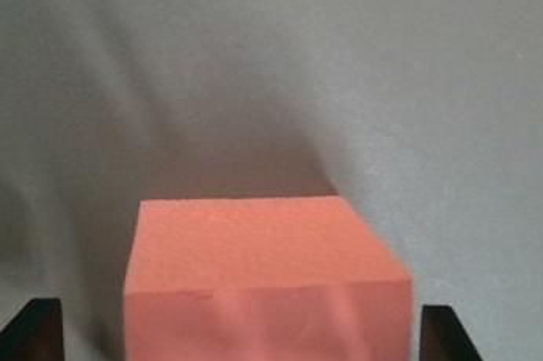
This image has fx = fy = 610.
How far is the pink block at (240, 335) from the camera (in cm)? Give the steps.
True size: about 5.5 cm
Edges: (126, 335), (408, 335)
Size in the image = 408 - 126 = 282 px
Distance = focal length * true size / size in the image = 610 * 5.5 / 282 = 11.9 cm
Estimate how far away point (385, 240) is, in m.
0.186
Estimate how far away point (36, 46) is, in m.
0.162
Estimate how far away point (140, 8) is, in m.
0.165
